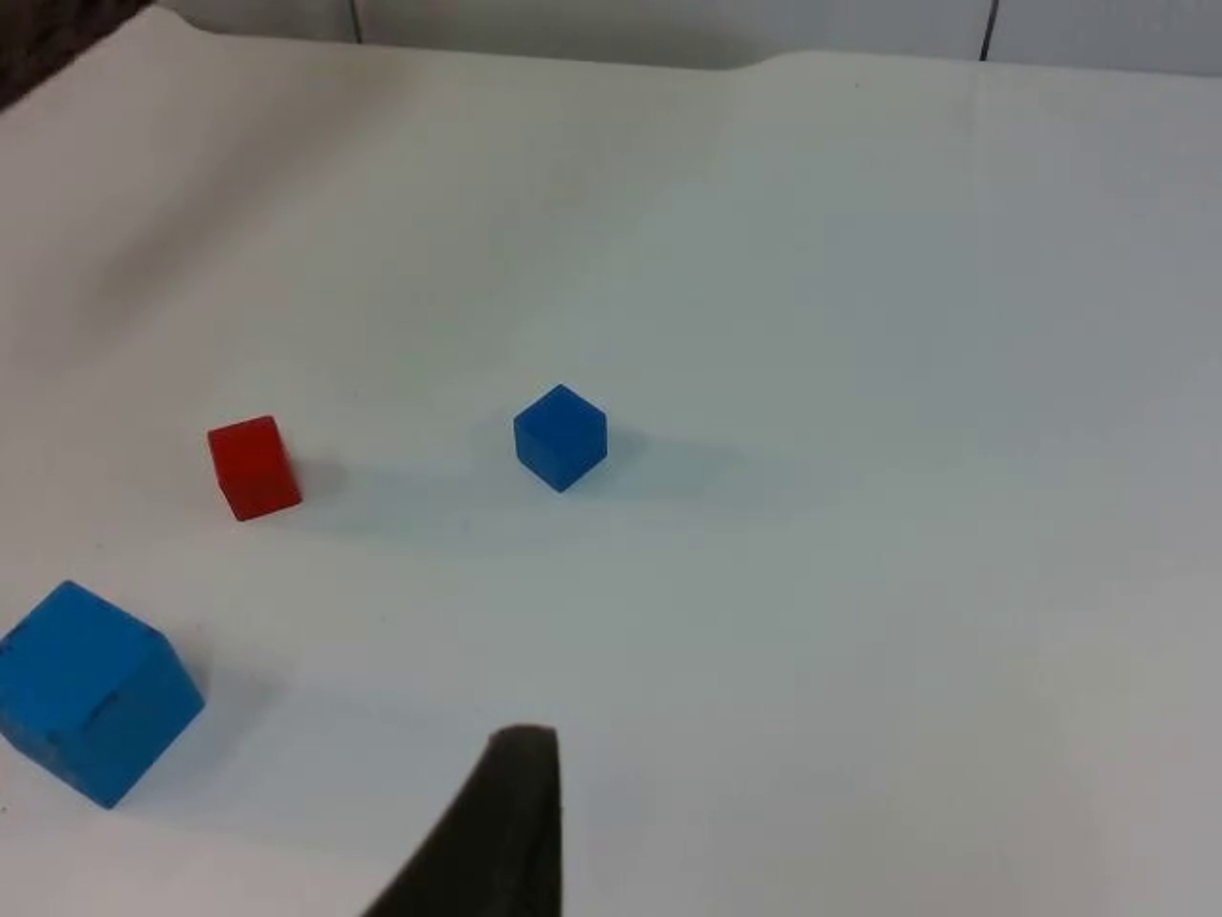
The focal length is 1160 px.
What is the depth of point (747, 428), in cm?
52.4
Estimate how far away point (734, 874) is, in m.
0.393
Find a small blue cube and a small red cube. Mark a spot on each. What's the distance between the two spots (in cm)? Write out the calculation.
Small blue cube: pixel (558, 436), depth ≈ 48.7 cm
Small red cube: pixel (252, 465), depth ≈ 48.2 cm
Difference across the image ≈ 12.6 cm
Depth difference = 48.7 - 48.2 = 0.5 cm
Total distance = sqrt(difference across the image^2 + depth difference^2) = sqrt(12.6^2 + 0.5^2) = 12.6 cm
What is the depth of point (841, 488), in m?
0.499
